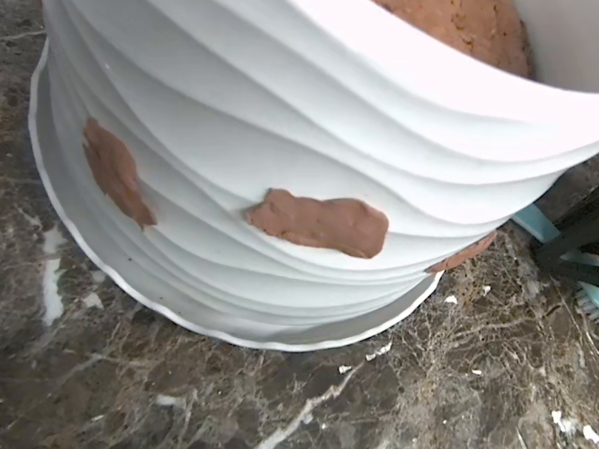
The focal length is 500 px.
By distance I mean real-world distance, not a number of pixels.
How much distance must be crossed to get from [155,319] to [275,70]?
15.4 centimetres

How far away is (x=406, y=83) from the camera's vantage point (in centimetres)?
9.0

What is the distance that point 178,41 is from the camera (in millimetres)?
107

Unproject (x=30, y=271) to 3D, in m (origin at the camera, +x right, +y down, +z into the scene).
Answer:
(-0.102, 0.017, 0.223)

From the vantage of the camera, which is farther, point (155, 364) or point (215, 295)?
point (155, 364)

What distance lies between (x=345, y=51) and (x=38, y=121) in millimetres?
189

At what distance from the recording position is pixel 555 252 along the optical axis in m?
0.29

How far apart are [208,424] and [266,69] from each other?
15.9cm

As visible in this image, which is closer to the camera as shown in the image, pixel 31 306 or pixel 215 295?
pixel 215 295

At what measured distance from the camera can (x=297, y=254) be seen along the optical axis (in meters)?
0.15

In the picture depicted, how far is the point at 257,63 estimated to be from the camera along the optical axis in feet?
0.33

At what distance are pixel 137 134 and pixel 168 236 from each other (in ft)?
0.12

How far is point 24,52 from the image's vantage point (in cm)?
26.5

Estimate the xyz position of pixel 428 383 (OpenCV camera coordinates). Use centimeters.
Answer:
(6.8, 7.8, 25.3)

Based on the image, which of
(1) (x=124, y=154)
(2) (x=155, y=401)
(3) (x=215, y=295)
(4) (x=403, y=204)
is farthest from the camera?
(2) (x=155, y=401)

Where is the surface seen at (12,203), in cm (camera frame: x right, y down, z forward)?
(-11.3, -0.8, 23.2)

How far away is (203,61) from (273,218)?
0.138 ft

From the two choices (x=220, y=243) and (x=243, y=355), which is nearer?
(x=220, y=243)

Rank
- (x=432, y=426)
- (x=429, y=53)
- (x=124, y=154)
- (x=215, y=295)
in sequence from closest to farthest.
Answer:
(x=429, y=53)
(x=124, y=154)
(x=215, y=295)
(x=432, y=426)

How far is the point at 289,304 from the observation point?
0.18 m

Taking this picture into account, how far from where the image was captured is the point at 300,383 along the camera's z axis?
23.4cm

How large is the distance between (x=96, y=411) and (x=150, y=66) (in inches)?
5.48

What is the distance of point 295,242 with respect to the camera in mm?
140
